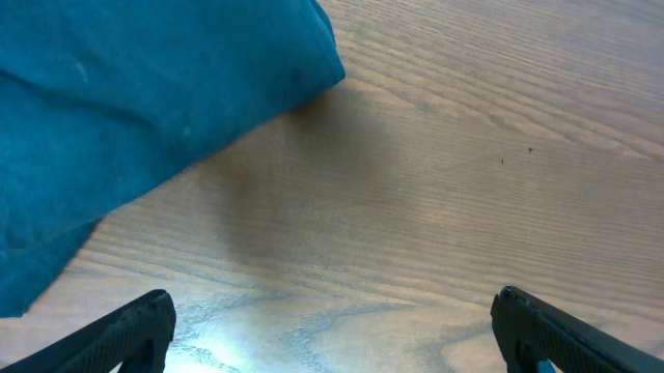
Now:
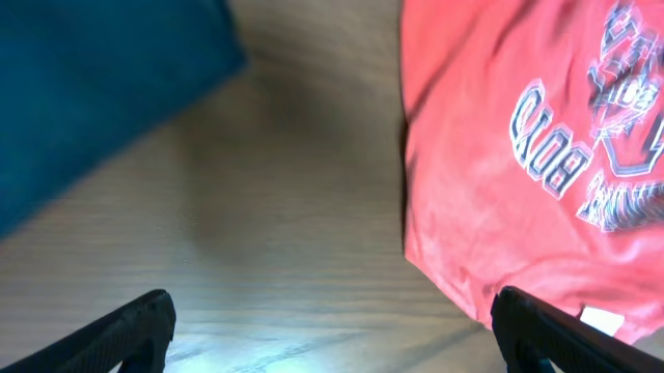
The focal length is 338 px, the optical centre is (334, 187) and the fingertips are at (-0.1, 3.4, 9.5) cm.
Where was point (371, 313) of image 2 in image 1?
[422, 291]
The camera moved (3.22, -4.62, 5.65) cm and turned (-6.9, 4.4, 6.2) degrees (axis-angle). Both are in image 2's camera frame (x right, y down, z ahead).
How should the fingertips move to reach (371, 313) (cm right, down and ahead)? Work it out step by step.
Match in image 1: (422, 291)
Lens distortion: small
Corrected for the turn = (422, 291) rotated by (6.9, -4.4, -6.2) degrees = (401, 238)
Shift in y = 238 − 313 = -75 px
Pixels from centre = 238 − 187 = 51 px
Depth = (focal length × move down − pixels from centre × move ahead) / shift = (338 × (-4.62) − 51 × 5.65) / (-75) = (-1561.56 − 288.15) / (-75) = -1849.71 / (-75) = 24.7 cm
Right of the camera = (x − centre x) × depth / focal length = (371 − 334) × 24.7 / 338 = 2.7 cm
Down from the camera = (y − centre y) × depth / focal length = (313 − 187) × 24.7 / 338 = 9.2 cm
Offset = (right, down, depth) − fingertips = (2.7, 9.2, 24.7) − (-0.1, 3.4, 9.5) = (2.8, 5.8, 15.2) cm
Would closing now pinch that exact spot? no
